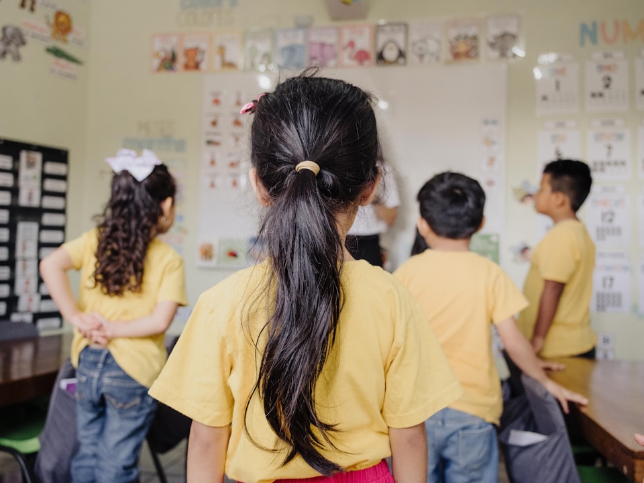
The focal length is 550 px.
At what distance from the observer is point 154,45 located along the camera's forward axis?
3.67 meters

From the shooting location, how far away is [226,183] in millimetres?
3553

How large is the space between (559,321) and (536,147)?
138cm

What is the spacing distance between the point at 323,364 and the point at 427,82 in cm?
279

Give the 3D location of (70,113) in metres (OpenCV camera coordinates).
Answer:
(-1.68, -0.85, 3.62)

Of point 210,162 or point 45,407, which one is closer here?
point 45,407

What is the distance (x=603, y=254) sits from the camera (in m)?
3.14

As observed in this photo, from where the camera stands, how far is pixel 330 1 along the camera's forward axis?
3175mm

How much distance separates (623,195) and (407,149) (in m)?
1.24

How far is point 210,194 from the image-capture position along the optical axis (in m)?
3.57

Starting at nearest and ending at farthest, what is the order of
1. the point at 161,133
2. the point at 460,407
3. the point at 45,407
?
the point at 460,407
the point at 45,407
the point at 161,133

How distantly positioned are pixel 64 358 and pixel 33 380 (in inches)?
12.4

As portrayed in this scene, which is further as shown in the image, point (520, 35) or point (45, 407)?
point (520, 35)

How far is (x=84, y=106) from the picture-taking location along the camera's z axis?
3.73 metres

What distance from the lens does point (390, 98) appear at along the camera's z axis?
3346mm

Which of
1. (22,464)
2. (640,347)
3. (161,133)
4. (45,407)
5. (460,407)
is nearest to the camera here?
(460,407)

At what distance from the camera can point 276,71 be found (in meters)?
3.48

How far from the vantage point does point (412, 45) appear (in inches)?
131

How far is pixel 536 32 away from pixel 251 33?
1.74 meters

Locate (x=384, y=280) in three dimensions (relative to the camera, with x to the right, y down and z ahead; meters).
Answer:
(0.10, 0.06, 0.89)

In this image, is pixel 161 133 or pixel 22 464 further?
pixel 161 133

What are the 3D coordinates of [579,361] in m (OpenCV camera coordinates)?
(0.97, 0.45, 2.08)

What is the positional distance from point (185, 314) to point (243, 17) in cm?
198
